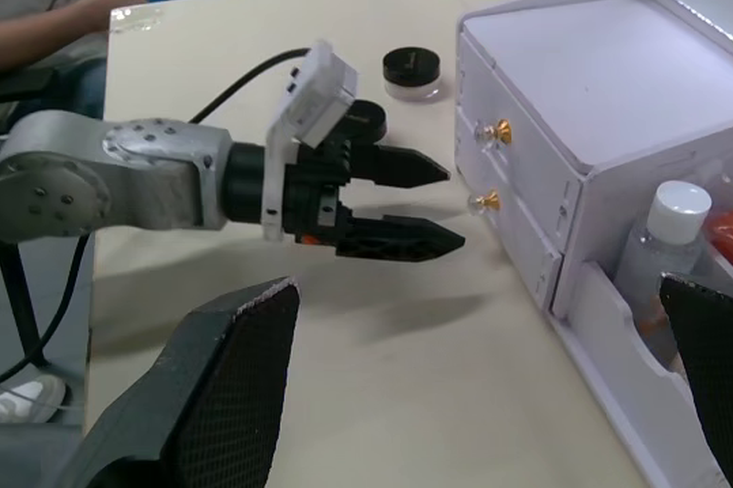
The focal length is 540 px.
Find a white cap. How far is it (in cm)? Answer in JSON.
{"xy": [682, 204], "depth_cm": 22.8}
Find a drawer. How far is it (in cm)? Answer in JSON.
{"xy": [536, 258], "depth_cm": 30.5}
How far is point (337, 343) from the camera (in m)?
0.313
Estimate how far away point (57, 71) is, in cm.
89.3
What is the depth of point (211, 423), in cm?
6.2
